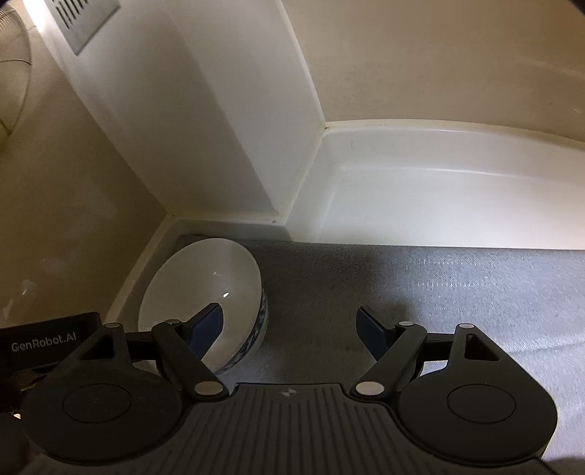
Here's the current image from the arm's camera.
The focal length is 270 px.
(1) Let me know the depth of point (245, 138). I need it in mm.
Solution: 184 millimeters
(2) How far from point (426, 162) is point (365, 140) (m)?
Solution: 0.076 meters
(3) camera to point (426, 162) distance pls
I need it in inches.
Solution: 10.7 inches
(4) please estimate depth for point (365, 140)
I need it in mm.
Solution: 285 millimeters
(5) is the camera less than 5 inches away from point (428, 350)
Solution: Yes
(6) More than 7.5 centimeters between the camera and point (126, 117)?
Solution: Yes
